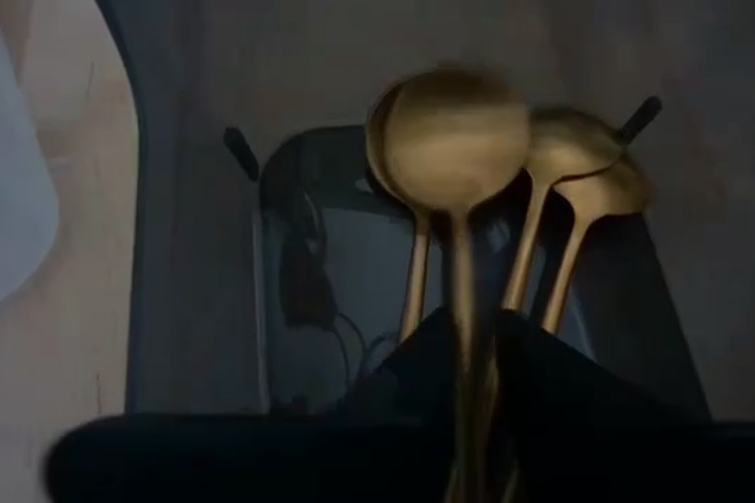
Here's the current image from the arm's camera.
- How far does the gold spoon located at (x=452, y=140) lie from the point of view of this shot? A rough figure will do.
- 5in
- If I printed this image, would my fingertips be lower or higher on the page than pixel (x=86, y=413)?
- Higher
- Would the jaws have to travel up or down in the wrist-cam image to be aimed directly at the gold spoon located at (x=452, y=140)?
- Up
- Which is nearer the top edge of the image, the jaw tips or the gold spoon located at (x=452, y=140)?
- The gold spoon located at (x=452, y=140)
